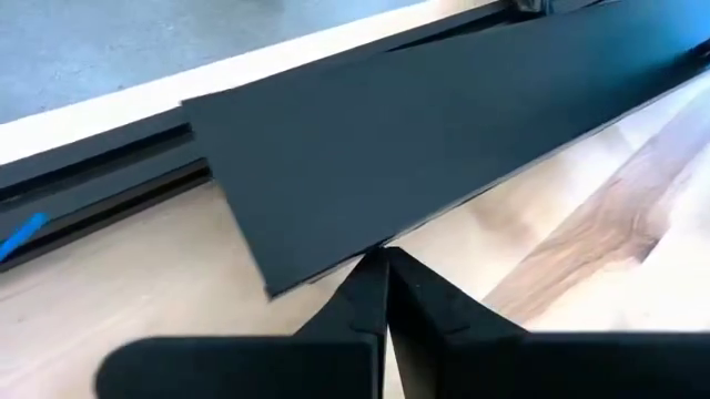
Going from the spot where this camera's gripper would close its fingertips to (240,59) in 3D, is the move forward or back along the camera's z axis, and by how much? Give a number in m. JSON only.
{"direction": "forward", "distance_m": 0.038}

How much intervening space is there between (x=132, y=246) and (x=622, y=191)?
9.43 inches

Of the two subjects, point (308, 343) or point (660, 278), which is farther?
point (660, 278)

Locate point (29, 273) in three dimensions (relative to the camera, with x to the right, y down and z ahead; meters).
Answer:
(-0.095, 0.020, 0.103)

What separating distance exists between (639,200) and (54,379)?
0.889 ft

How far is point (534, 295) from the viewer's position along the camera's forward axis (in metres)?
0.158

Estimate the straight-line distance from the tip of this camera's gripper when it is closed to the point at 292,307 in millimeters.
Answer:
39

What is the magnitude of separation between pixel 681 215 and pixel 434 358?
0.234 meters

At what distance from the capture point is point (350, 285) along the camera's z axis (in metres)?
0.077

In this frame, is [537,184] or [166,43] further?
[166,43]

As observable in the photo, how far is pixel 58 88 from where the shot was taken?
778 millimetres

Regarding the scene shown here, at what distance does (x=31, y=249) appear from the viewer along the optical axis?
101mm

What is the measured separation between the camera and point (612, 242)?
0.609 ft

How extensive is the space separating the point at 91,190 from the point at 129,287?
0.031 m

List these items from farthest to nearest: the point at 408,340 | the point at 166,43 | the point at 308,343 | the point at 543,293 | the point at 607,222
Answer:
the point at 166,43 → the point at 607,222 → the point at 543,293 → the point at 408,340 → the point at 308,343

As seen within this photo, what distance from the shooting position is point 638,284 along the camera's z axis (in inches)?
7.14

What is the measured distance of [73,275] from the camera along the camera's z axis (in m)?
0.106

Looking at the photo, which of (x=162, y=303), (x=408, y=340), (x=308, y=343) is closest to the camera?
(x=308, y=343)

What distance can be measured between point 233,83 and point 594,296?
0.188 metres

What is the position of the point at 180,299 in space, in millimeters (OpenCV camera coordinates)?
(-56, 31, 113)

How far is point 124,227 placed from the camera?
11.4cm

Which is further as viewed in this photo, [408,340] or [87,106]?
[87,106]

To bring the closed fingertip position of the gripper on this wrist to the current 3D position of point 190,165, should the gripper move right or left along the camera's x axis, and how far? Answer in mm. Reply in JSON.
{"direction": "left", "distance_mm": 65}

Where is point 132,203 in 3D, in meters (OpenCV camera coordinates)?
(-0.072, 0.000, 0.113)

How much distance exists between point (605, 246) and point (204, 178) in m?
0.192

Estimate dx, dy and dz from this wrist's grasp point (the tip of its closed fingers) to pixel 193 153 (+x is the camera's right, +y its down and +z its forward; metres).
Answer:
(-0.064, -0.035, 0.009)

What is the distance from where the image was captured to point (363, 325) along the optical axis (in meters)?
0.061
